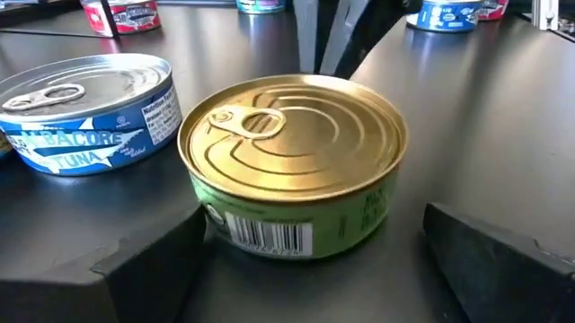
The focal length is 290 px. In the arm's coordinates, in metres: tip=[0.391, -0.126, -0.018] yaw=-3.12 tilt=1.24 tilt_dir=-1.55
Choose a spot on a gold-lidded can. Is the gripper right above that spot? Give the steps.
Gold-lidded can: pixel (292, 140)
Going straight down, the gripper lands at: (316, 214)
Gap right in the picture ≈ -0.009 m
Gap up in the picture ≈ 0.009 m
Picture right, in the arm's axes = (cos(yaw), sin(yaw)) = (cos(-3.12), sin(-3.12)) = (-1.000, -0.022)
Picture up, in the arm's axes = (-sin(yaw), cos(yaw)) = (0.022, -1.000)
Move = gap right × picture right + gap up × picture up = -0.009 × (-1.000, -0.022) + 0.009 × (0.022, -1.000) = (0.009, -0.009) m
Target = tip + move = (0.391, -0.126) + (0.009, -0.009) = (0.400, -0.135) m
Distance to move = √(0.009² + (-0.009)²) = 0.013 m
Lined up (within 0.02 m)? 0.013 < 0.02, so yes
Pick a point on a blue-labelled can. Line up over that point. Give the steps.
Blue-labelled can: pixel (91, 113)
Going straight down, the gripper lands at: (316, 214)
Gap right in the picture ≈ -0.099 m
Gap up in the picture ≈ 0.041 m
Picture right, in the arm's axes = (cos(yaw), sin(yaw)) = (cos(-3.12), sin(-3.12)) = (-1.000, -0.022)
Picture up, in the arm's axes = (-sin(yaw), cos(yaw)) = (0.022, -1.000)
Move = gap right × picture right + gap up × picture up = -0.099 × (-1.000, -0.022) + 0.041 × (0.022, -1.000) = (0.100, -0.039) m
Target = tip + move = (0.391, -0.126) + (0.100, -0.039) = (0.491, -0.165) m
Distance to move = √(0.100² + (-0.039)²) = 0.107 m
Lined up to begin with (within 0.02 m)? 0.107 ≥ 0.02, so no
